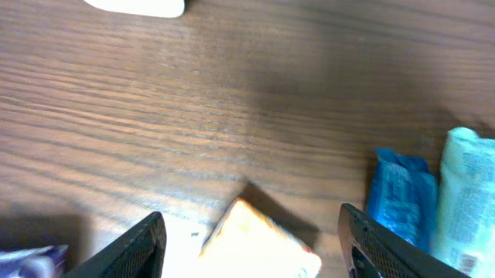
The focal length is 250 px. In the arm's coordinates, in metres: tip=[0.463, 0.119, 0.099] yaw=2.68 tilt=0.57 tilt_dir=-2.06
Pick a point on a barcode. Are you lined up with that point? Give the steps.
Barcode: pixel (468, 259)
Going straight down, the gripper lands at: (242, 202)
Gap right in the image ~ 0.161 m
Gap up in the image ~ -0.038 m
Image right, in the arm's axes = (cos(yaw), sin(yaw)) = (cos(2.68), sin(2.68)) = (-0.895, 0.445)
Image up, in the arm's axes = (-sin(yaw), cos(yaw)) = (-0.445, -0.895)
Move = gap right * image right + gap up * image up = 0.161 * (-0.895, 0.445) + (-0.038) * (-0.445, -0.895) = (-0.127, 0.106) m
Goal = tip + move = (0.463, 0.119) + (-0.127, 0.106) = (0.336, 0.225) m
Length of the move = sqrt((-0.127)**2 + 0.106**2) = 0.165 m
Lined up (within 0.02 m)? 0.165 >= 0.02, so no
